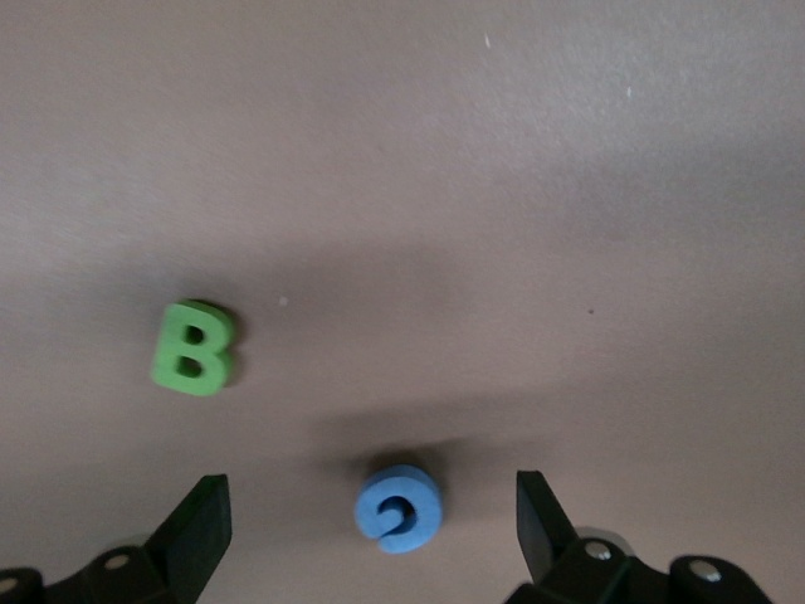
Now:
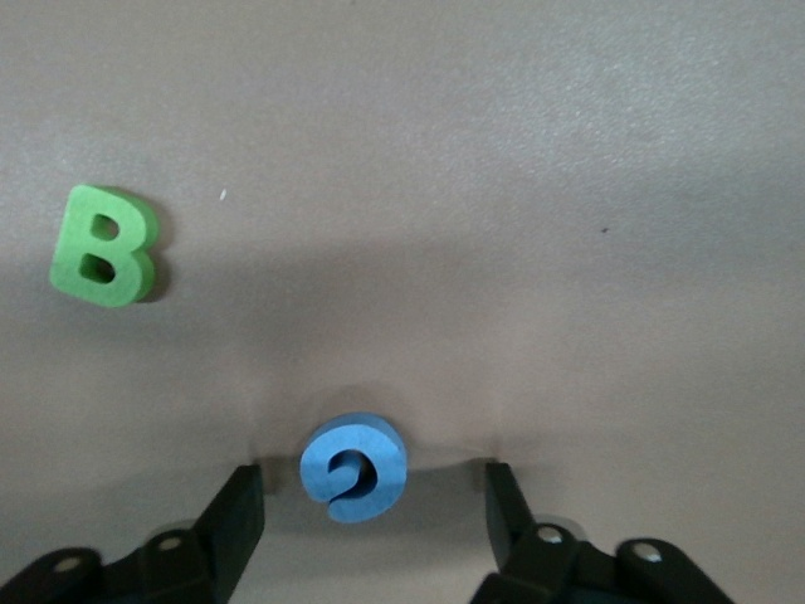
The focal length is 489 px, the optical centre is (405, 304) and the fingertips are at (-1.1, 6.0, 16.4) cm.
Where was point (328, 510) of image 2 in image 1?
[379, 544]
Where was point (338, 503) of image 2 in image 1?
[387, 538]
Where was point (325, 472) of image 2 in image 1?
[375, 514]
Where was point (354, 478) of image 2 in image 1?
[399, 519]
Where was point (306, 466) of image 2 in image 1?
[359, 511]
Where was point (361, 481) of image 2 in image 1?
[405, 520]
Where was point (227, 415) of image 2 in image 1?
[293, 472]
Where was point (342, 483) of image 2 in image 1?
[390, 523]
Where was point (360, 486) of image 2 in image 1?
[404, 524]
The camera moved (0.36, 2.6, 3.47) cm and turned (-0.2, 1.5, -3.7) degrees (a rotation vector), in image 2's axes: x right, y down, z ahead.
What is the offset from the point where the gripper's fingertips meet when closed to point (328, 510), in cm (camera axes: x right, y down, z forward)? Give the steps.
Match in image 1: (379, 544)
Lens distortion: small
Without the rotation = (379, 544) rotated by (0.2, -1.5, 3.7) degrees = (351, 540)
Disparity in y = 540 − 510 = 30 px
Pixels from centre = 540 − 304 = 236 px
Depth = (focal length × move down − pixels from centre × move ahead) ÷ disparity = (489 × 2.6 − 236 × 3.47) ÷ 30 = (1271.4 − 818.92) ÷ 30 = 452.48 ÷ 30 = 15.1 cm
Right of the camera = (x − centre x) × depth ÷ focal length = (328 − 405) × 15.1 ÷ 489 = -2.4 cm
Down from the camera = (y − centre y) × depth ÷ focal length = (510 − 304) × 15.1 ÷ 489 = 6.4 cm
From the fingertips = (right, down, depth) − fingertips = (-2.4, 6.4, 15.1) − (-1.1, 6.0, 16.4) = (-1.3, 0.4, -1.3) cm
Would closing now pinch that exact spot? yes
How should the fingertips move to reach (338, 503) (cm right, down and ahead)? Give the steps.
Match in image 1: (387, 538)
Lens distortion: small
Without the rotation = (387, 538) rotated by (0.2, -1.5, 3.7) degrees = (359, 534)
Disparity in y = 534 − 503 = 31 px
Pixels from centre = 534 − 304 = 230 px
Depth = (focal length × move down − pixels from centre × move ahead) ÷ disparity = (489 × 2.6 − 230 × 3.47) ÷ 31 = (1271.4 − 798.1) ÷ 31 = 473.3 ÷ 31 = 15.3 cm
Right of the camera = (x − centre x) × depth ÷ focal length = (338 − 405) × 15.3 ÷ 489 = -2.1 cm
Down from the camera = (y − centre y) × depth ÷ focal length = (503 − 304) × 15.3 ÷ 489 = 6.2 cm
From the fingertips = (right, down, depth) − fingertips = (-2.1, 6.2, 15.3) − (-1.1, 6.0, 16.4) = (-1.0, 0.2, -1.1) cm
Would closing now pinch that exact spot? yes
